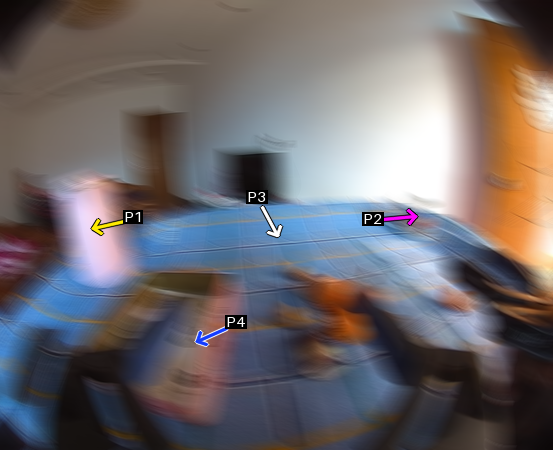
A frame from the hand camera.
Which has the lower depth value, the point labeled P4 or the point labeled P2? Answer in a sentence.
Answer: The point labeled P4 is closer.
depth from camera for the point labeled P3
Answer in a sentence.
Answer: That's 18.9 in.
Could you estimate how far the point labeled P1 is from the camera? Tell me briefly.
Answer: 11.6 in.
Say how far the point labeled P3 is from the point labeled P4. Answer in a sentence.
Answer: My estimate is 12.1 in.
